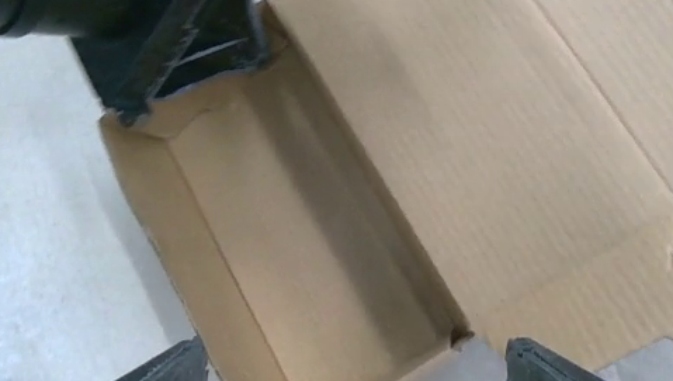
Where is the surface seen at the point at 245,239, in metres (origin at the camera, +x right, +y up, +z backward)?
(-0.047, -0.026, -0.318)

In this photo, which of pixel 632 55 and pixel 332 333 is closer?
pixel 632 55

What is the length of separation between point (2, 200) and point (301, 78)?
17.1cm

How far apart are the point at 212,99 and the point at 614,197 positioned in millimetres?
202

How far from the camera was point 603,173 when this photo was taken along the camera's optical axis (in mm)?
224

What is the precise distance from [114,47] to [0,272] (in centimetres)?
16.4

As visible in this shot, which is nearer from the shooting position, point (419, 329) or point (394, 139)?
point (394, 139)

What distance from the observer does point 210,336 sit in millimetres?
279

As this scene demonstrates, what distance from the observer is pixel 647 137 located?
220 millimetres

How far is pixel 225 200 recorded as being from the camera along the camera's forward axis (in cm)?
32.1

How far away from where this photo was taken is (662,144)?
21.8cm

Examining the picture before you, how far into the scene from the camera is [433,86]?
25.0 cm

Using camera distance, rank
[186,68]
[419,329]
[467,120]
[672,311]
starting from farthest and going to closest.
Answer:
1. [419,329]
2. [186,68]
3. [467,120]
4. [672,311]

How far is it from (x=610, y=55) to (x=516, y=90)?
3.7 cm

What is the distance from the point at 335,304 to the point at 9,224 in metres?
0.18

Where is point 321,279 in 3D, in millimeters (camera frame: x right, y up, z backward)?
(-7, -45, -309)

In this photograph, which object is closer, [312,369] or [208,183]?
[312,369]

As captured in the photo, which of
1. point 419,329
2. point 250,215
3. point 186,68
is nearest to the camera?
point 186,68

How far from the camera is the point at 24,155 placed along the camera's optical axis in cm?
33.9

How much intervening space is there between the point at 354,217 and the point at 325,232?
0.02 metres

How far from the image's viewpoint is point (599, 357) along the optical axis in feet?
0.72

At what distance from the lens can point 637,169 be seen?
220 millimetres

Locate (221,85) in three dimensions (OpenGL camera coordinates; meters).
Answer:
(-0.059, 0.054, -0.320)
